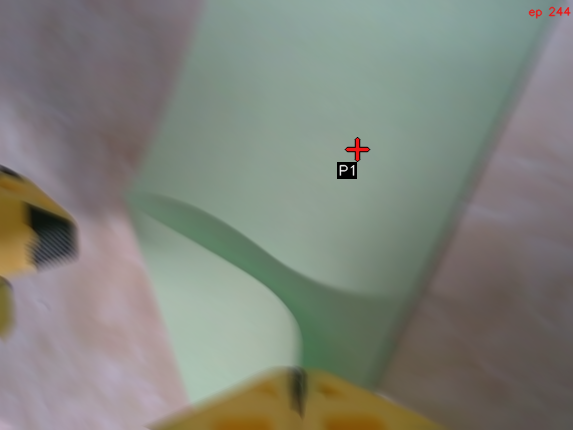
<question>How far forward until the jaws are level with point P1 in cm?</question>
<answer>Still 3.9 cm.</answer>
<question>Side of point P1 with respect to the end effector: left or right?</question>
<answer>Should be right.</answer>
